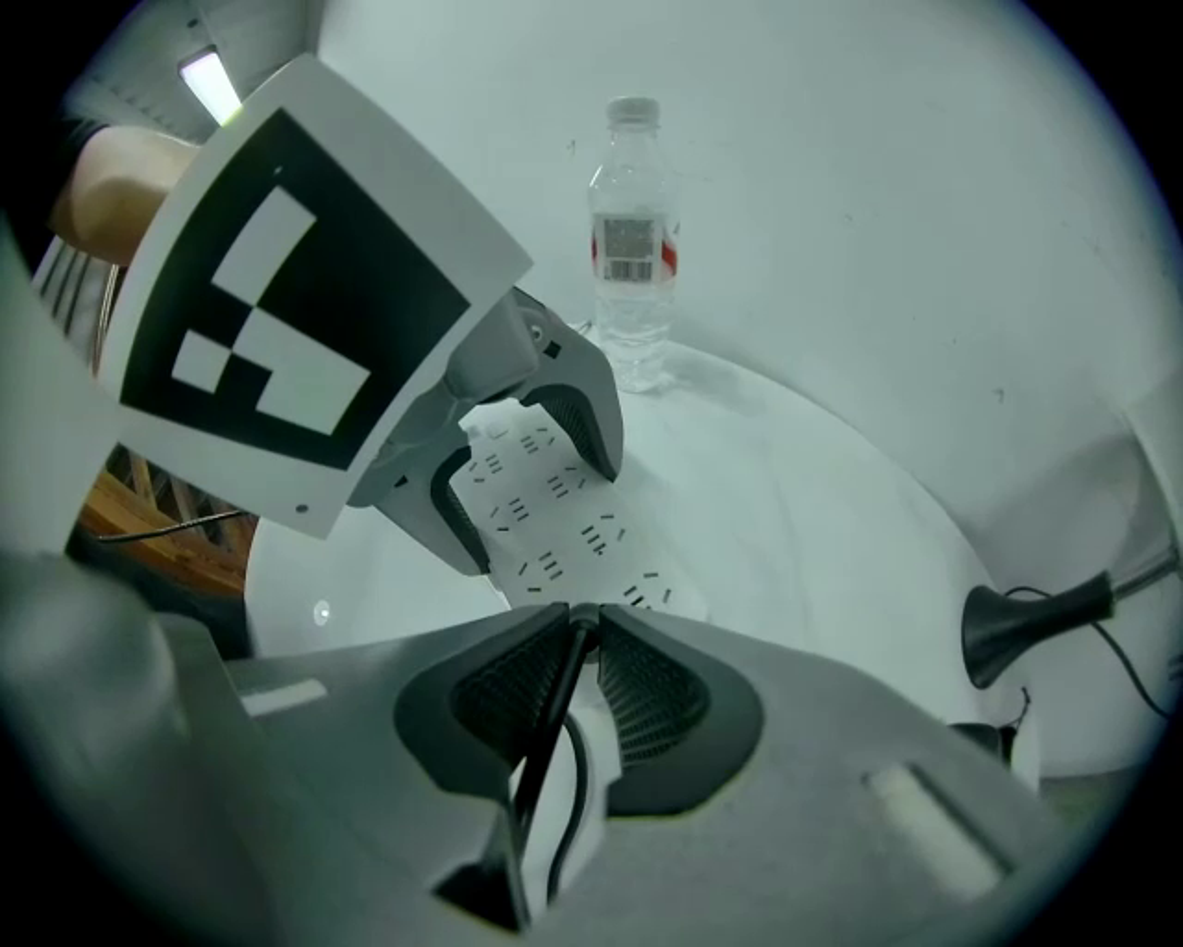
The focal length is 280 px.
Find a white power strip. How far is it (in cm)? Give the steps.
Location: (561, 533)
Edges: (505, 595), (615, 488)
Size in the image = sqrt((615 - 505)^2 + (595 - 488)^2) = 153 px
True size ≈ 9.4 cm
Depth = focal length * true size / size in the image = 280 * 9.4 / 153 = 17.2 cm
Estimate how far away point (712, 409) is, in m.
0.249
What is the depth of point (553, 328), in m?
0.121
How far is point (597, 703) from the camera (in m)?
0.131
